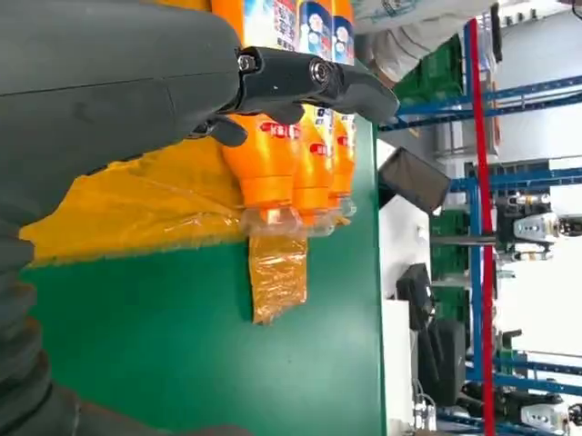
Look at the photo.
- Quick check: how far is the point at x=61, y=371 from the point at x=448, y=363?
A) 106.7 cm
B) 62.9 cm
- A
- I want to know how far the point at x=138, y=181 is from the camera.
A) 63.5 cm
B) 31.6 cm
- B
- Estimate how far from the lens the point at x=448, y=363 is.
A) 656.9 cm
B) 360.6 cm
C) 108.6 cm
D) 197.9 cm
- C
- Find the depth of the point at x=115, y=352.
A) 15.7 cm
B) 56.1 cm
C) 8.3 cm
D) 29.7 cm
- D
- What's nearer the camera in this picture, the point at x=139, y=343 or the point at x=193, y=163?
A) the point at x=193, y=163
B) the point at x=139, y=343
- B
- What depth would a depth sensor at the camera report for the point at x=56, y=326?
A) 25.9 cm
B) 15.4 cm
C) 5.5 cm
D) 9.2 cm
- A
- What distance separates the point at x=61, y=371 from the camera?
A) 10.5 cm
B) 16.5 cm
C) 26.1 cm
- C
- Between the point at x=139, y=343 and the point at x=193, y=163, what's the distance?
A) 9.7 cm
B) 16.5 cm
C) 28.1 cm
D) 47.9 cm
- B
